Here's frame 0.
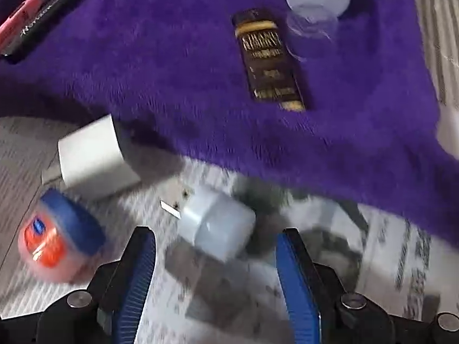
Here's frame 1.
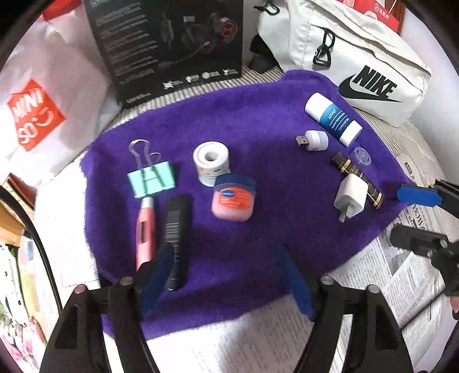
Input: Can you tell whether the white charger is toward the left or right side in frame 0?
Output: left
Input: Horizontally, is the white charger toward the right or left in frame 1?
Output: right
